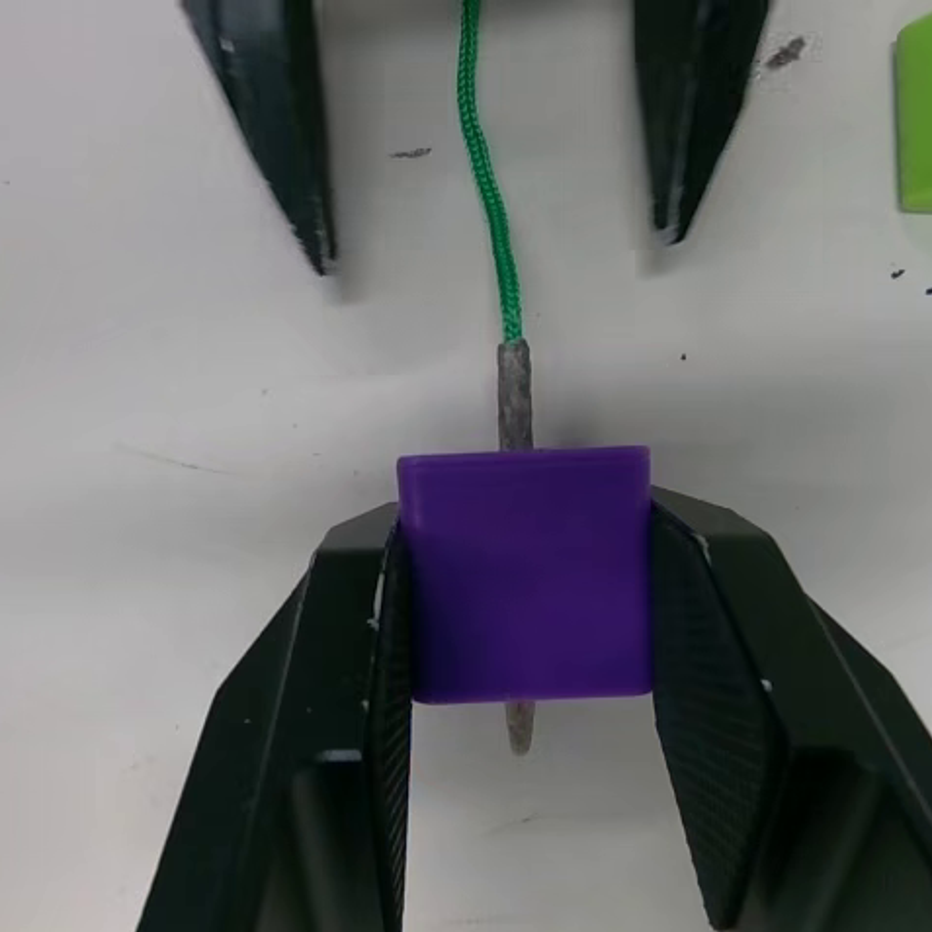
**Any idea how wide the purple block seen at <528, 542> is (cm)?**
About 2.6 cm.

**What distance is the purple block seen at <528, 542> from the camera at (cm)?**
About 8.6 cm.

